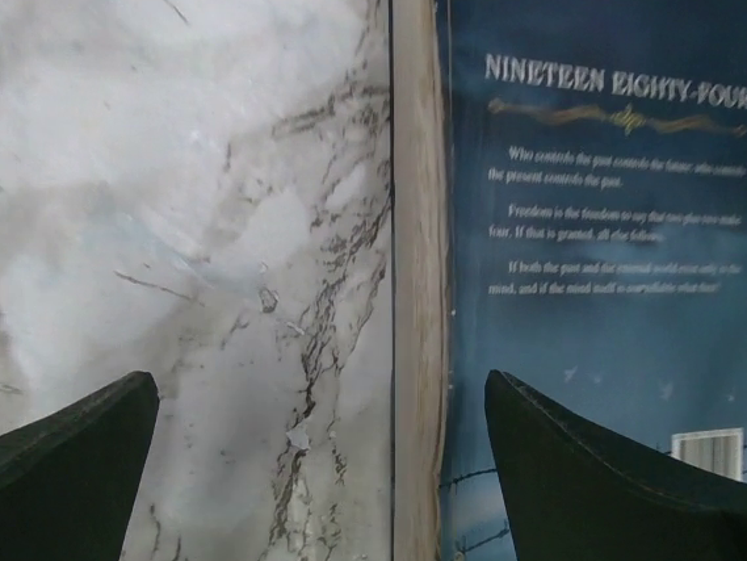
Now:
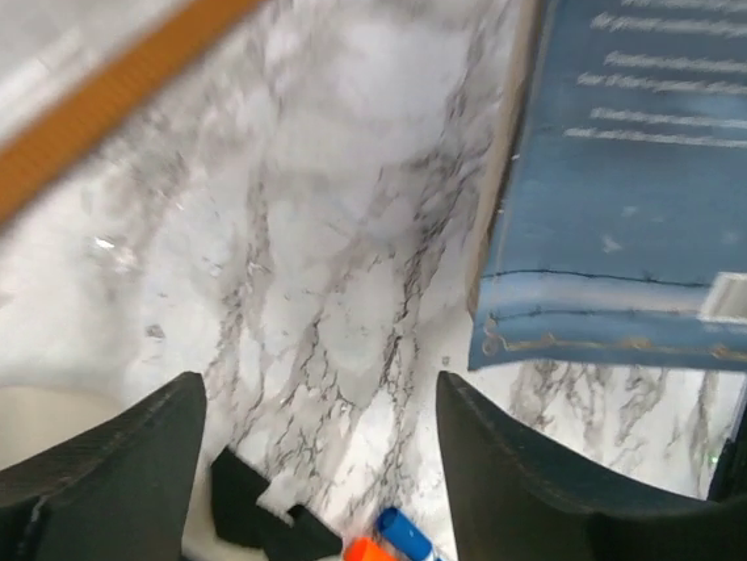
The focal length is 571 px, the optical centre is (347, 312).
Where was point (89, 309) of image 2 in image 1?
out of view
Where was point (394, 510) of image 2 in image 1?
out of view
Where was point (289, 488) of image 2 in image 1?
out of view
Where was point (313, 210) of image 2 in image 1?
[90, 259]
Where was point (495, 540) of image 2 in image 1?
on the gripper
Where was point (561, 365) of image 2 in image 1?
hidden
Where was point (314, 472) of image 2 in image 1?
out of view
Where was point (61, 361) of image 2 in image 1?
out of view
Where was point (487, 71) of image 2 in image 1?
out of view
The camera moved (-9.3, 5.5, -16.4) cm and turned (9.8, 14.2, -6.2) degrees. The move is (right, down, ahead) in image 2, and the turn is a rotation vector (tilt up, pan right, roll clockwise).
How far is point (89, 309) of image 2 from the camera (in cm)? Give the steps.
In image 1: out of view, so can't triangulate
Estimated depth ≈ 25.0 cm
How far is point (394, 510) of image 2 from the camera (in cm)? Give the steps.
In image 1: out of view, so can't triangulate
Estimated depth ≈ 30.5 cm
